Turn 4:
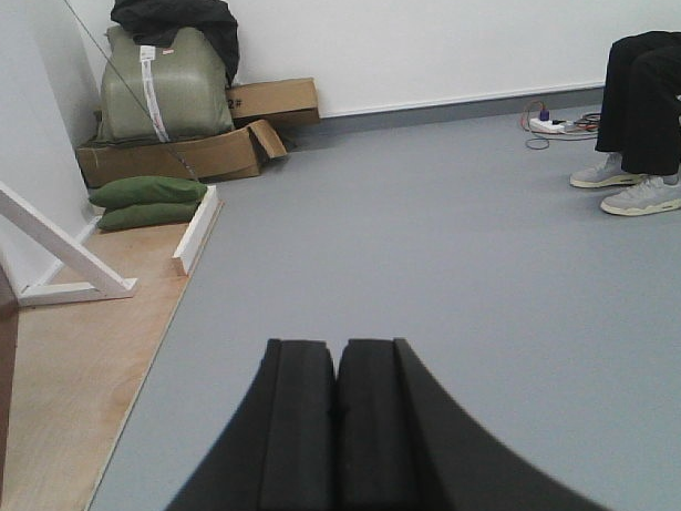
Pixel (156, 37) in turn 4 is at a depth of 2.7 meters.
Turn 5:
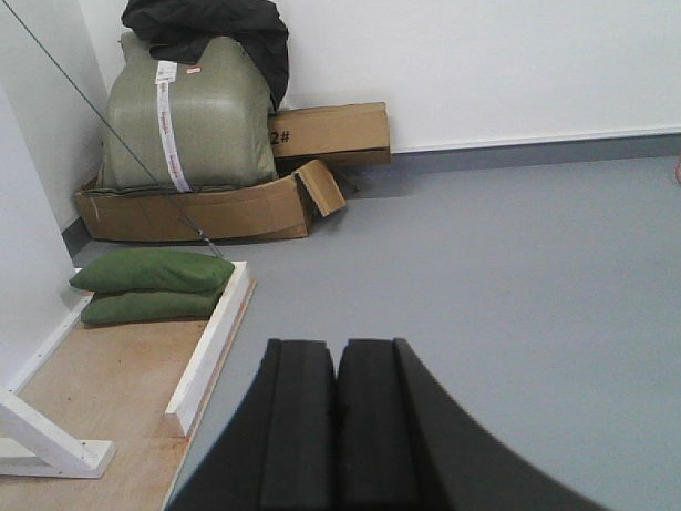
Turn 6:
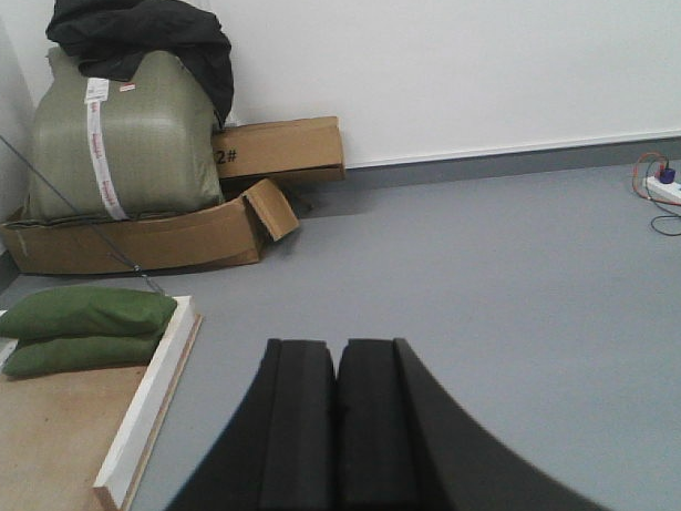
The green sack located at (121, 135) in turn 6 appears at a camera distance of 1.7 meters.
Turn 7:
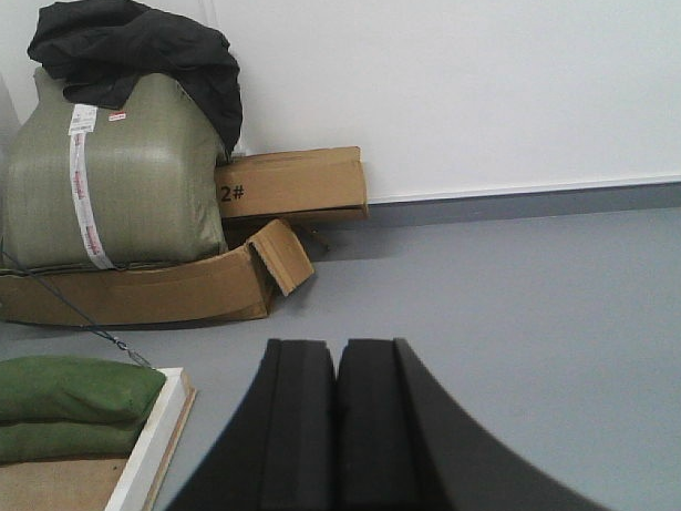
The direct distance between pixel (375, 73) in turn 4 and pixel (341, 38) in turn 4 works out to 0.3 meters.
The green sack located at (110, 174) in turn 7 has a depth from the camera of 1.5 meters.
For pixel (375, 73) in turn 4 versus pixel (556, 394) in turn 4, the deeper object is pixel (375, 73) in turn 4.
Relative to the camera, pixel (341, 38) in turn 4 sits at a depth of 3.0 meters.
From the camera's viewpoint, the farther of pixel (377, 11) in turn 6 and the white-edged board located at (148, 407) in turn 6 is pixel (377, 11) in turn 6.
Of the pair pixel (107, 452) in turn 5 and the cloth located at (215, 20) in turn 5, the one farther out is the cloth located at (215, 20) in turn 5.
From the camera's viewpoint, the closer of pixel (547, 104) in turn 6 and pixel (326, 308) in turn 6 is pixel (326, 308) in turn 6.
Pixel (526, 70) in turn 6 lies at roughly 2.1 meters from the camera.
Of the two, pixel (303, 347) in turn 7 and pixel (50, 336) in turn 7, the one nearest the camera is pixel (303, 347) in turn 7.
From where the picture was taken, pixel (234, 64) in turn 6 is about 2.1 meters away.
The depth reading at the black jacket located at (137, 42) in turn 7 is 1.5 meters.
